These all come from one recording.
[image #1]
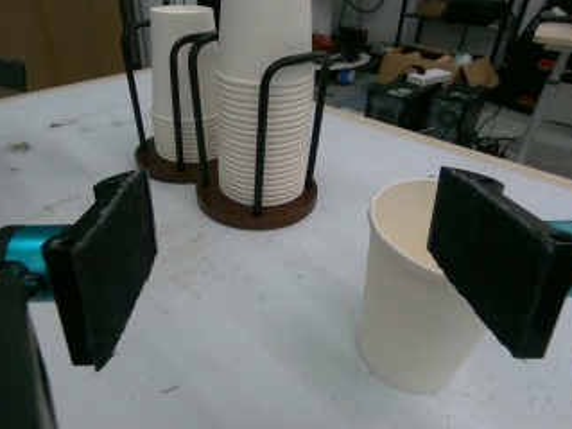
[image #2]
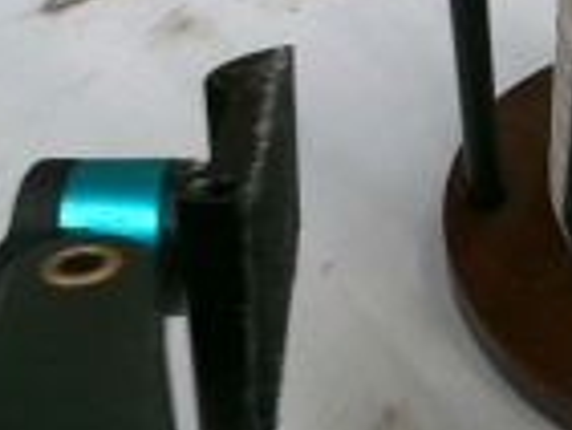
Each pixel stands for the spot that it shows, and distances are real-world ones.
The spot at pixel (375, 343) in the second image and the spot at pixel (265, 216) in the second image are 3 inches apart.
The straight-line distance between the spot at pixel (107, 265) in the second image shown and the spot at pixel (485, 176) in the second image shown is 4 inches.
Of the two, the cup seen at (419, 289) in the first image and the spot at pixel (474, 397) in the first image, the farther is the spot at pixel (474, 397) in the first image.
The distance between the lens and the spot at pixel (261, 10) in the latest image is 10 inches.
